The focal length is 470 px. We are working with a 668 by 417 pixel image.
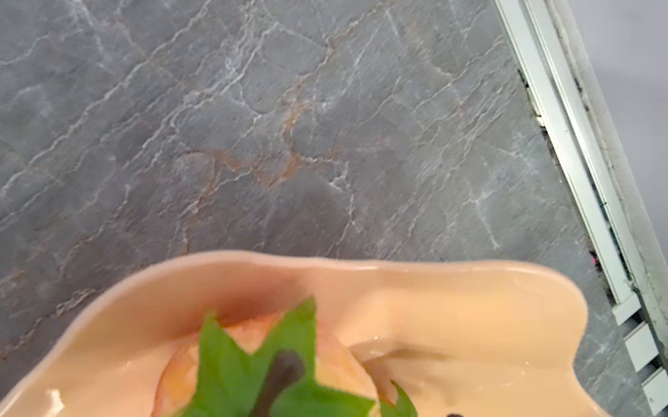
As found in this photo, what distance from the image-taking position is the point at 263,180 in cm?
16.3

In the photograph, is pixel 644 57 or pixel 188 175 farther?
pixel 644 57

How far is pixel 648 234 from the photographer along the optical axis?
304 mm

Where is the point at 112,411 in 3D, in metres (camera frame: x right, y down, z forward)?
(-0.060, 0.051, 0.119)

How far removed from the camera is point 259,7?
156mm

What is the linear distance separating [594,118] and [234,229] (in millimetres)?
214

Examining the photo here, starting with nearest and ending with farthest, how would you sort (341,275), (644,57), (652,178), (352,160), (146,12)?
(341,275), (146,12), (352,160), (644,57), (652,178)

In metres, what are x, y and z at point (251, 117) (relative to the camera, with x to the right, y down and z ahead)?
(-0.029, -0.029, 0.159)

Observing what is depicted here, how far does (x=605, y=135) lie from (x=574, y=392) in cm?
16.9

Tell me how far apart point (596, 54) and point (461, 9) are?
0.109 metres

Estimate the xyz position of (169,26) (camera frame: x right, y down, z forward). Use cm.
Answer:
(-5.3, -5.5, 14.5)

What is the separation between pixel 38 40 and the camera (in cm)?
13.0

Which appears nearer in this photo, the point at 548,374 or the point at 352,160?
the point at 548,374

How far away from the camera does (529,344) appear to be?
0.144 m

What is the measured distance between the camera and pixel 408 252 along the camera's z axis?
189 mm

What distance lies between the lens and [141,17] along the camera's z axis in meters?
0.141

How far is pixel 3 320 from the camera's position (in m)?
0.136

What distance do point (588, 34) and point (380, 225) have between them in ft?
0.500

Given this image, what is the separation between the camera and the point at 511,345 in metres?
0.145

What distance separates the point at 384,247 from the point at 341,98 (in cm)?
5.5

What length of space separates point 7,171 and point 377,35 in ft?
0.431

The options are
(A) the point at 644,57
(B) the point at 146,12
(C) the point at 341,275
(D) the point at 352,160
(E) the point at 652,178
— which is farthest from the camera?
(E) the point at 652,178
